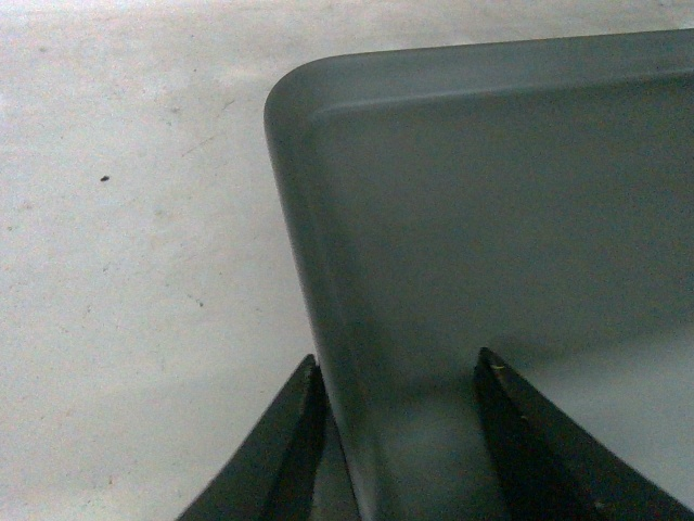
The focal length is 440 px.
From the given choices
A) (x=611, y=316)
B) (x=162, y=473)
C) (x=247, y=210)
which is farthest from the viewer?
(x=247, y=210)

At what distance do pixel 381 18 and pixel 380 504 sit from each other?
21.3cm

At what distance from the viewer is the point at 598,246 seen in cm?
13.1

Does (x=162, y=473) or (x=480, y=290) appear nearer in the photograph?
(x=162, y=473)

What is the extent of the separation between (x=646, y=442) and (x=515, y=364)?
32mm

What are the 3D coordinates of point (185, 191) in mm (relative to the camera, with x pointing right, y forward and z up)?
(-54, 141, 25)

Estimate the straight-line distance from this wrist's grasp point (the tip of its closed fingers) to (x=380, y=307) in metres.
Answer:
0.018

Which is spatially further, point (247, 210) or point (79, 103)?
point (79, 103)

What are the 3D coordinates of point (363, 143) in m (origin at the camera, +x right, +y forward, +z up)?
(0.003, 0.151, 0.043)

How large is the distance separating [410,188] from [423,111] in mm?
41

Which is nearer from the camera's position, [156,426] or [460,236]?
[156,426]

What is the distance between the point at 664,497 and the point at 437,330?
5.7 cm

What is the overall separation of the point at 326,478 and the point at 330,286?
0.049 metres

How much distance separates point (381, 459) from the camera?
0.091m

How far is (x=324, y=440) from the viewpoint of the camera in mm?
85

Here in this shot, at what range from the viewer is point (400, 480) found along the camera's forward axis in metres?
0.089

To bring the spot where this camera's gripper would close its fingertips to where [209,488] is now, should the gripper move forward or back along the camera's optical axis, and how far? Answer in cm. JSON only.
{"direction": "back", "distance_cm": 3.7}

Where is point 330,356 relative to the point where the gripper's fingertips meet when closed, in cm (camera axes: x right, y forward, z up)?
(-1.4, 0.2, 0.2)

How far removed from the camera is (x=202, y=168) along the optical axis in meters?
0.148

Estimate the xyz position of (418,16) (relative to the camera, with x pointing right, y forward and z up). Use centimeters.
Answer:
(3.3, 22.2, 12.8)

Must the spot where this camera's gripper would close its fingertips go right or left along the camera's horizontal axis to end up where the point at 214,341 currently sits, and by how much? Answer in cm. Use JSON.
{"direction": "left", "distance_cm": 4.4}

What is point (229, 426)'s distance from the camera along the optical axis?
0.328 feet

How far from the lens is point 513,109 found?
0.566ft

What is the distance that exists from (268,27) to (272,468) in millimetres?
196

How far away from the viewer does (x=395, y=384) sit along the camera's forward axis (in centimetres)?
10.0

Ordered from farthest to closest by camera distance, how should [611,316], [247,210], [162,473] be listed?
[247,210], [611,316], [162,473]

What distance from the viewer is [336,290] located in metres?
0.116
